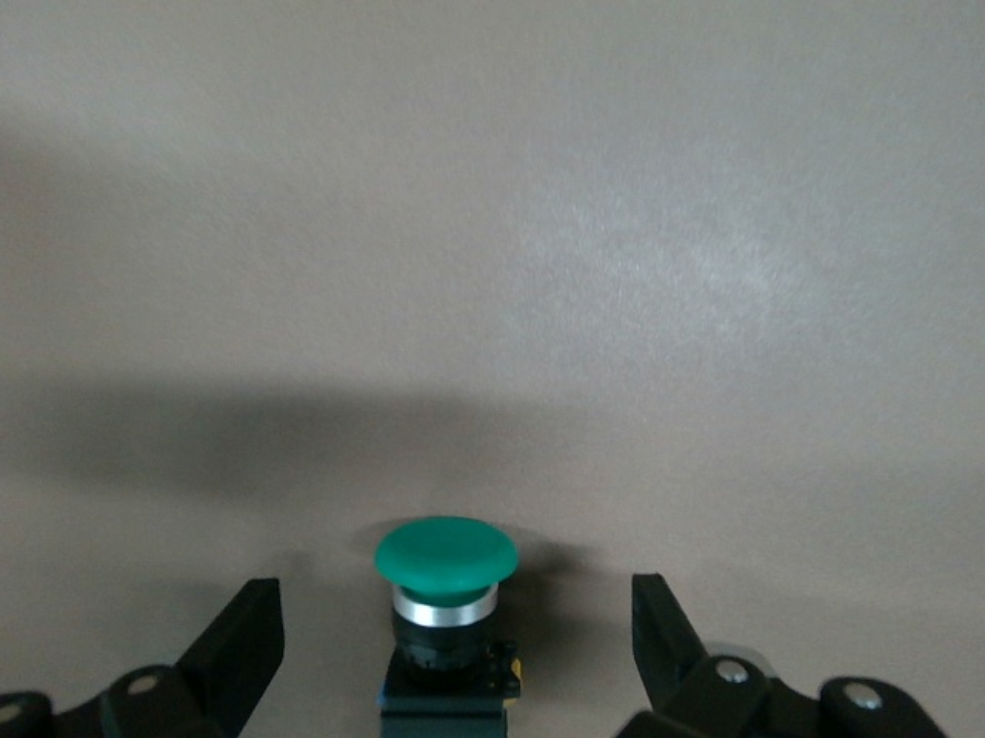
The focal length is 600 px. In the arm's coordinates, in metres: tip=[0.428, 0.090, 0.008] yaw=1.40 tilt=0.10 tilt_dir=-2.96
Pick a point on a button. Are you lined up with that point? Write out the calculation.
Button: pixel (447, 561)
Going straight down, the gripper lands at: (457, 588)
Gap right in the image ≈ -0.001 m
Gap up in the image ≈ 0.011 m
Image right, in the arm's axes = (cos(yaw), sin(yaw)) = (cos(1.40), sin(1.40)) = (0.170, 0.985)
Image up, in the arm's axes = (-sin(yaw), cos(yaw)) = (-0.985, 0.170)
Move = gap right × image right + gap up × image up = -0.001 × (0.170, 0.985) + 0.011 × (-0.985, 0.170) = (-0.011, 0.001) m
Goal = tip + move = (0.428, 0.090) + (-0.011, 0.001) = (0.417, 0.091) m
Distance to move = √((-0.011)² + 0.001²) = 0.011 m
Lined up (within 0.02 m)? 0.011 < 0.02, so yes
